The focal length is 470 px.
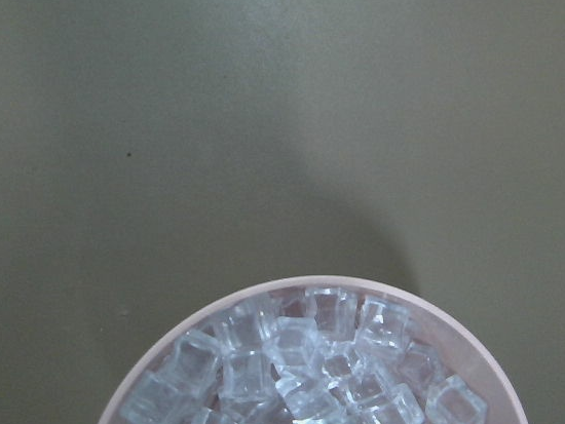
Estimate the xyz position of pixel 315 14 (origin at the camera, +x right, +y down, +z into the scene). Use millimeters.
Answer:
(21, -121, 295)

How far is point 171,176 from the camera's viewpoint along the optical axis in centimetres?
28.8

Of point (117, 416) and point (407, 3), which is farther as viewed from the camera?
point (407, 3)

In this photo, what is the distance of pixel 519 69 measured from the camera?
1.005 ft

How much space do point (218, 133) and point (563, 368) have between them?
0.896 ft

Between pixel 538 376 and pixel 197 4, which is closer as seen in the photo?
pixel 197 4

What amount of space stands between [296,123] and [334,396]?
0.523 feet

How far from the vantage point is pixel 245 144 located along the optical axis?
291 mm

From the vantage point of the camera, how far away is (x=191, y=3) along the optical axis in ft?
0.944

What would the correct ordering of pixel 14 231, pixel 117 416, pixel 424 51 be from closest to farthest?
pixel 117 416 → pixel 14 231 → pixel 424 51

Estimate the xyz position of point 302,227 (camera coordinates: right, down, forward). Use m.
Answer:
(0.012, 0.010, 0.295)

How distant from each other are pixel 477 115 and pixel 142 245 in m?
0.225

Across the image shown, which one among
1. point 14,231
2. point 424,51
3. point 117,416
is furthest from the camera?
point 424,51

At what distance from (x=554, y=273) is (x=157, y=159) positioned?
0.265 meters

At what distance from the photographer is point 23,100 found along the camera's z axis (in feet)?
0.917

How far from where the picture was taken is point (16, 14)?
10.99 inches

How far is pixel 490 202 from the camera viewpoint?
0.305m

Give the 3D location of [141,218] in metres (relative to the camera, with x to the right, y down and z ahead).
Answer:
(-0.085, 0.004, 0.286)

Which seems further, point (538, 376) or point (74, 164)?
point (538, 376)

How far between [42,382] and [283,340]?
6.29 inches

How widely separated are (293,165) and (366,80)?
7.0cm

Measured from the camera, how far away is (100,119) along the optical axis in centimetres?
28.4

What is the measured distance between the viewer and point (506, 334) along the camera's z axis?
0.307 m
